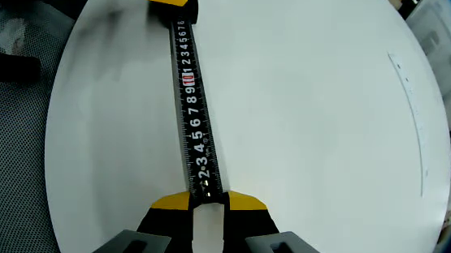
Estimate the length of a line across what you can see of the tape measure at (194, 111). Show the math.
Actual size ≈ 2.2 cm
Opposite edges: (178, 114), (206, 109)
Size in the image = √((206 - 178)² + (114 - 109)²) = 28 px
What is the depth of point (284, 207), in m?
0.120
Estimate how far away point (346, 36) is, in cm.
18.5
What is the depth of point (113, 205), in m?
0.121
